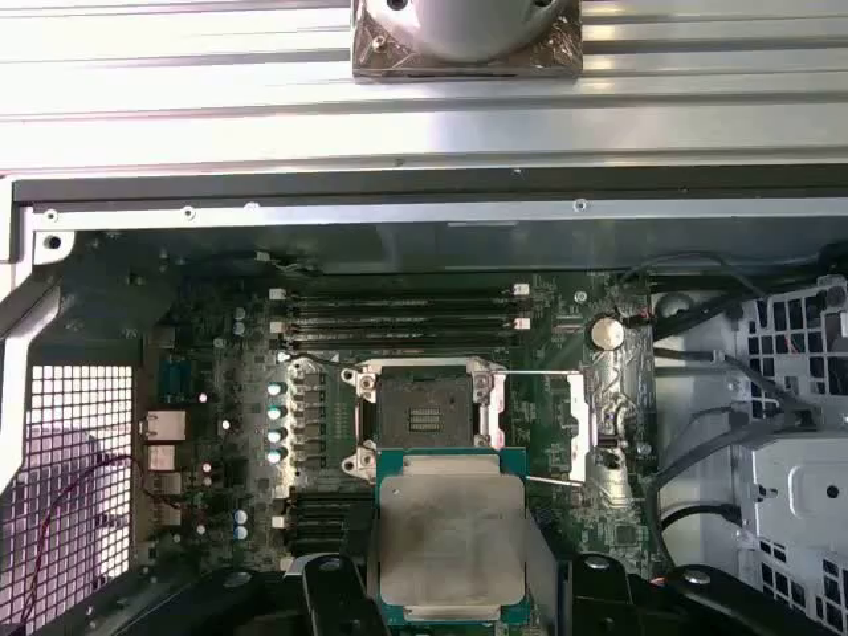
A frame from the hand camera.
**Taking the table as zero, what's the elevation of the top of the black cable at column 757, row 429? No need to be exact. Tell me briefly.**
It reaches 87 millimeters.

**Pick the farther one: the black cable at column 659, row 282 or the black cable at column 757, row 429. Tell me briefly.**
Probably the black cable at column 659, row 282.

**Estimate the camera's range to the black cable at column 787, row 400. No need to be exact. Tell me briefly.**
Roughly 288 millimeters from the viewpoint.

